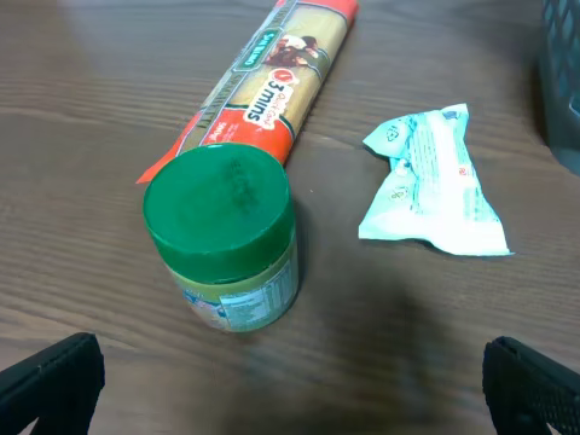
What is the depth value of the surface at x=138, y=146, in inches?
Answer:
12.7 in
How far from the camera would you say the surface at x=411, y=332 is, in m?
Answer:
0.212 m
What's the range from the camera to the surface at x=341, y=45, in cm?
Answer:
40.5 cm
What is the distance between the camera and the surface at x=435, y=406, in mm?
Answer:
189 mm
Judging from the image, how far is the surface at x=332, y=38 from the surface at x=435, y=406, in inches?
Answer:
12.7 in
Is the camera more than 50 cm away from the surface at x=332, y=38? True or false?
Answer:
false
